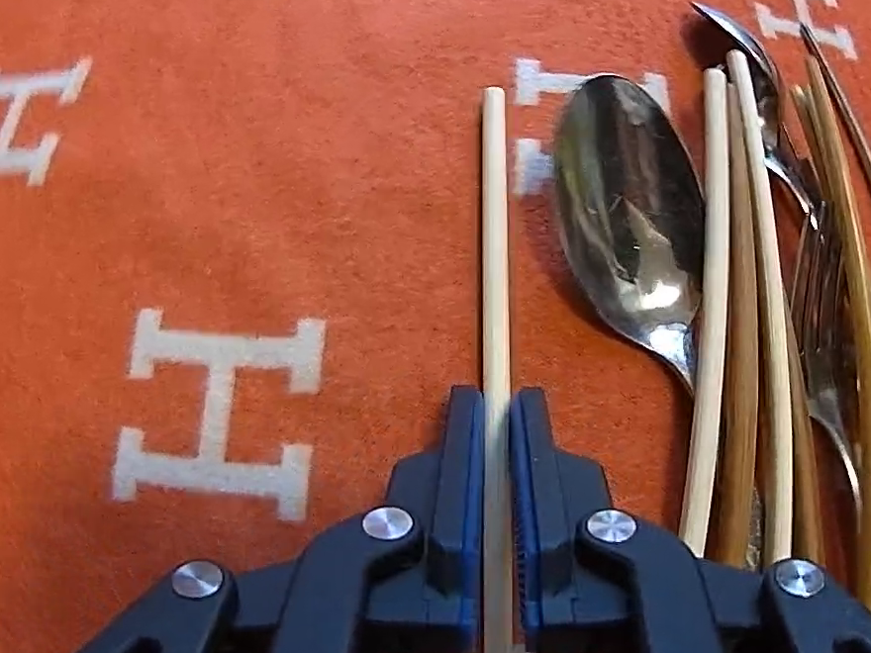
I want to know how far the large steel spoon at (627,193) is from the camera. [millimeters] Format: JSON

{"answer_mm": 132}

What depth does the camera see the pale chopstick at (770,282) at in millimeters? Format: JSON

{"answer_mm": 135}

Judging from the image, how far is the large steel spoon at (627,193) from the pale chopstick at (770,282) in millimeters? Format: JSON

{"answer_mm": 43}

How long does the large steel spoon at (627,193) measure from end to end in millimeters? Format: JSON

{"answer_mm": 61}

